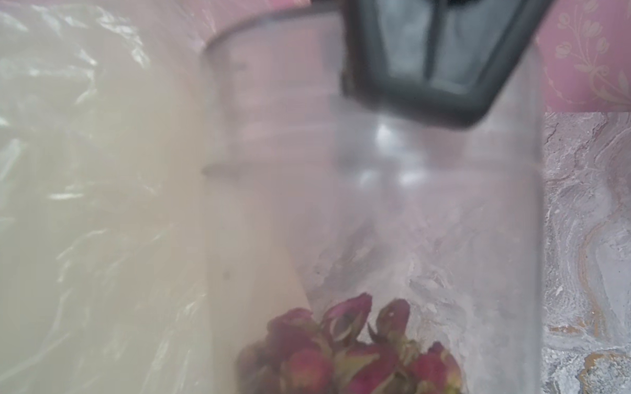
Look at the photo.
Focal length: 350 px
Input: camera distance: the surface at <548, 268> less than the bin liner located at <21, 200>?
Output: nope
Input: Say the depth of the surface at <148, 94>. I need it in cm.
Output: 11 centimetres
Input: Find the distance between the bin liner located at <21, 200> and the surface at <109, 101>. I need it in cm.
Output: 3 centimetres
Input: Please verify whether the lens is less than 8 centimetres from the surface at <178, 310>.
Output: nope
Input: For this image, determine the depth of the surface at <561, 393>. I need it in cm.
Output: 21 centimetres
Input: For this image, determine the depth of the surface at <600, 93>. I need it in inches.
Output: 20 inches
